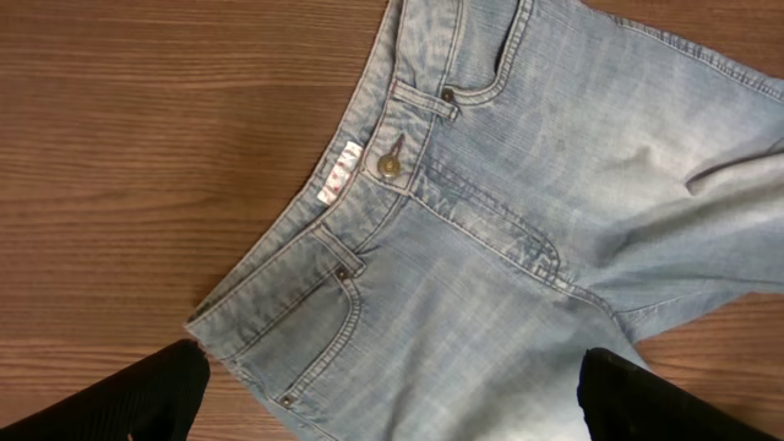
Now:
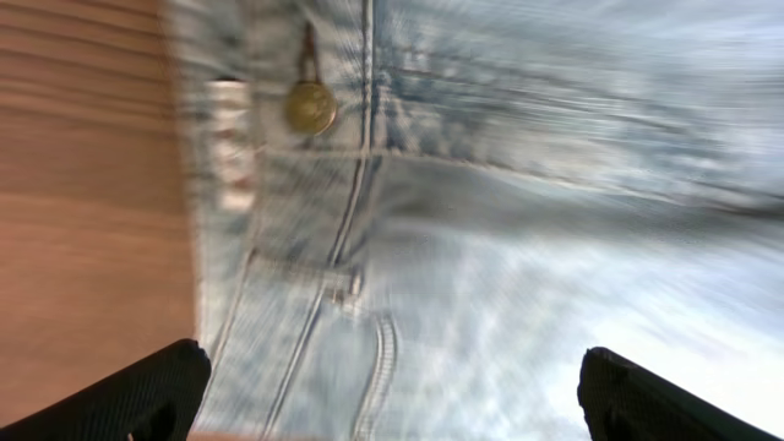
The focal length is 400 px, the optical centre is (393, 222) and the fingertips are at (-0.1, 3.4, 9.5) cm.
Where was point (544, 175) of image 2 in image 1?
[476, 236]
